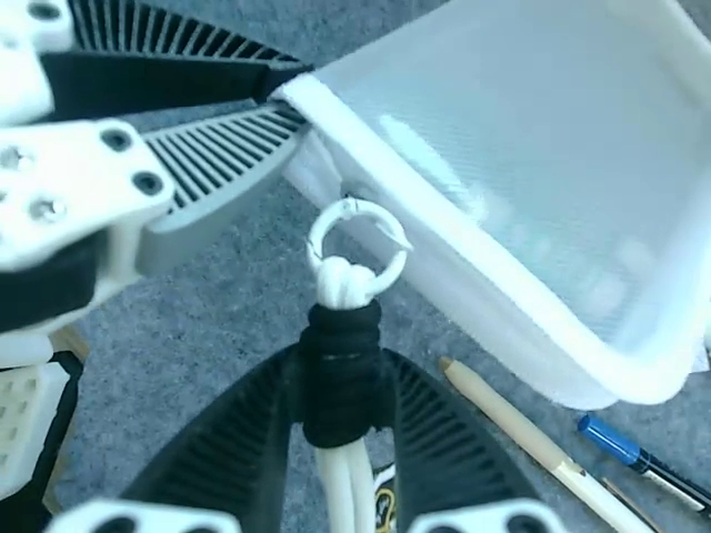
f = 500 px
How far away does pixel (99, 312) sit from the point where this was shot? Roughly is fine. Answer: about 0.23 meters
Estimate the camera's range to pixel (344, 339). Roughly is fine. Answer: about 0.12 meters
Estimate the distance between the camera and pixel (20, 176). Roughly is fine. Answer: about 0.09 meters
How far is pixel (72, 383) from where the picture was taken? Roughly is fine. Answer: about 0.22 meters
what is distance of pixel (454, 439) to the camera
Roughly is fine. Answer: about 0.10 meters
From this vantage point, how far off is pixel (89, 235)? Roughly is fine. Answer: about 0.09 meters
Tell me the distance from the camera to pixel (247, 158). Roughly is fine. Answer: about 0.12 meters
